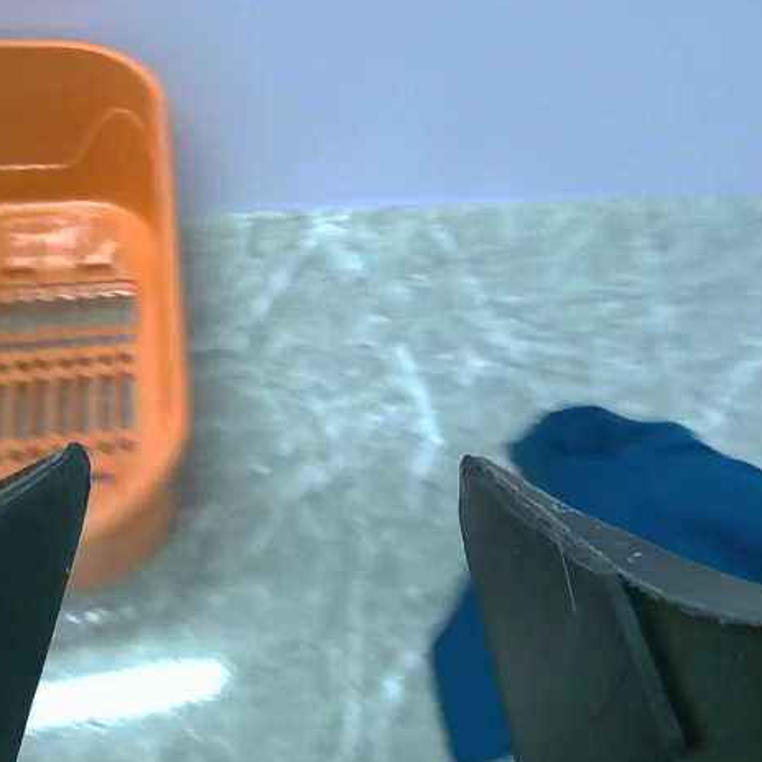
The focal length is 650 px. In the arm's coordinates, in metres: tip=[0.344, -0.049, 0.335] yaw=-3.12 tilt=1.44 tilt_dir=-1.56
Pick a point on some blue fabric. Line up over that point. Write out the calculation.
Blue fabric: at (649, 478)
Going straight down, the gripper lands at: (235, 677)
Error right in the picture: about 0.268 m
Error up in the picture: about 0.117 m
Picture right, in the arm's axes = (cos(yaw), sin(yaw)) = (cos(-3.12), sin(-3.12)) = (-1.000, -0.022)
Picture up, in the arm's axes = (-sin(yaw), cos(yaw)) = (0.022, -1.000)
Move = error right * picture right + error up * picture up = 0.268 * (-1.000, -0.022) + 0.117 * (0.022, -1.000) = (-0.265, -0.123) m
Target = tip + move = (0.344, -0.049) + (-0.265, -0.123) = (0.079, -0.172) m
Distance to move = sqrt((-0.265)^2 + (-0.123)^2) = 0.292 m
Lined up to begin with (within 0.02 m)? 0.292 >= 0.02, so no
